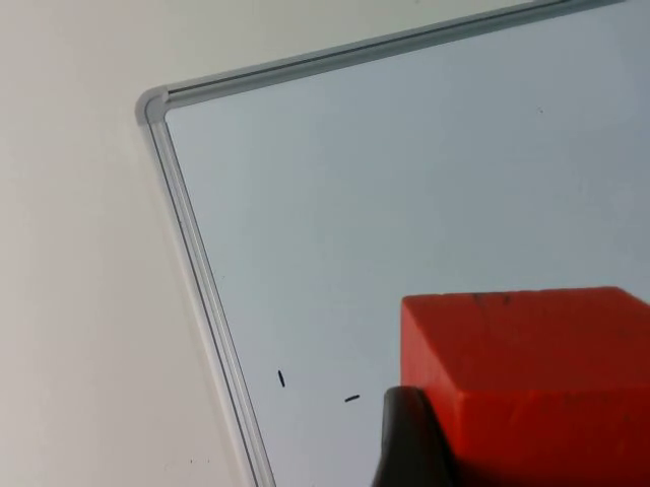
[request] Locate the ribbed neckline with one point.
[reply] I can't find the ribbed neckline in this picture.
